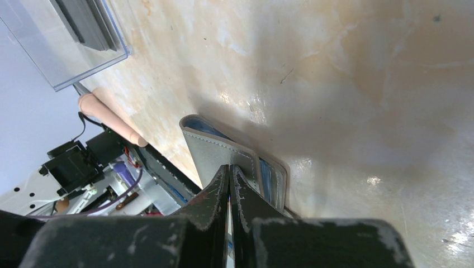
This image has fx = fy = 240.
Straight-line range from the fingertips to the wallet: 1.5 centimetres.
